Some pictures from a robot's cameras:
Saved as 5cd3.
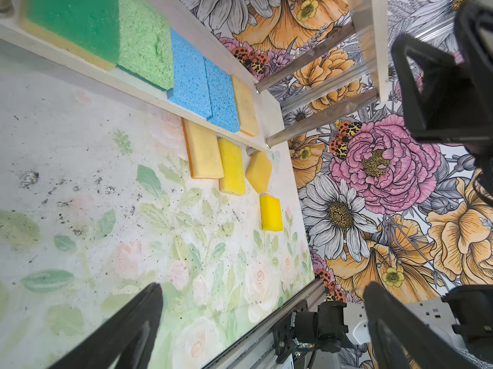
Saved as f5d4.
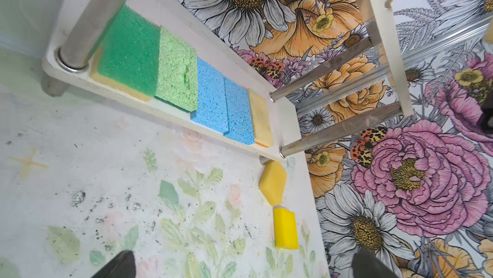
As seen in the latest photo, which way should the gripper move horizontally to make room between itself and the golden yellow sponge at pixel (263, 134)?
left

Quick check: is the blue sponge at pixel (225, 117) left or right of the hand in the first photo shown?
left

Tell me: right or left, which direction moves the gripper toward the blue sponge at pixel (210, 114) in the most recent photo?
left

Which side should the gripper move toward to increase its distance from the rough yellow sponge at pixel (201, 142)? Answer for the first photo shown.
right

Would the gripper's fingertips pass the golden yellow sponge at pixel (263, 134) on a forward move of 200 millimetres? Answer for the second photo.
nope

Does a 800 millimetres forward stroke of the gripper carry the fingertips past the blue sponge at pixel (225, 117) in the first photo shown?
yep

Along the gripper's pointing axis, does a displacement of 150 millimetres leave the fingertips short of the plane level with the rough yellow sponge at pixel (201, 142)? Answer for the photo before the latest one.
yep

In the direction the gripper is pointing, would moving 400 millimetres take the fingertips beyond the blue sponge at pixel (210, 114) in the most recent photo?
yep

